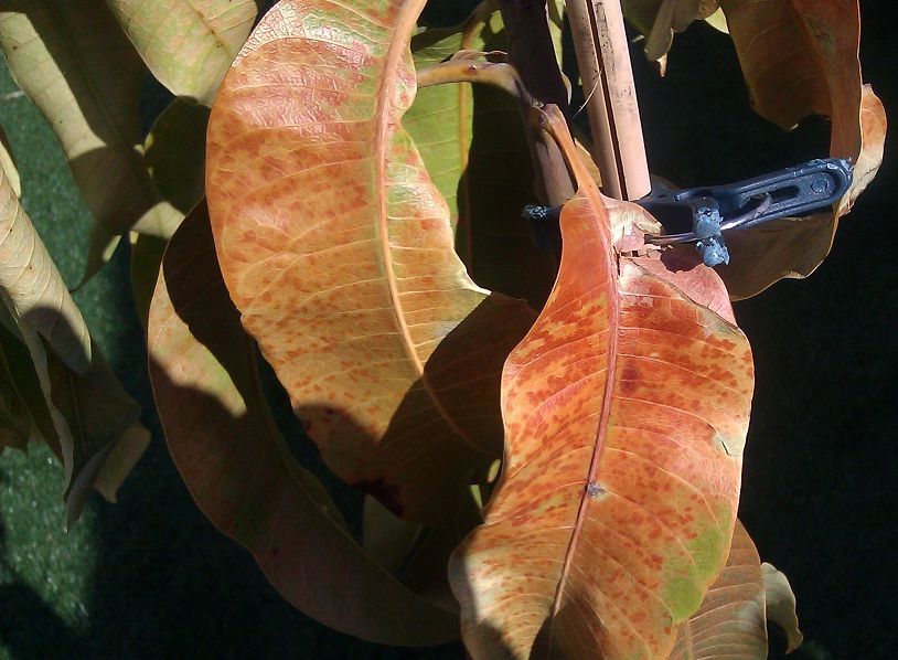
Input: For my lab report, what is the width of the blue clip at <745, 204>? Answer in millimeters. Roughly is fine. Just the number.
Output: 12
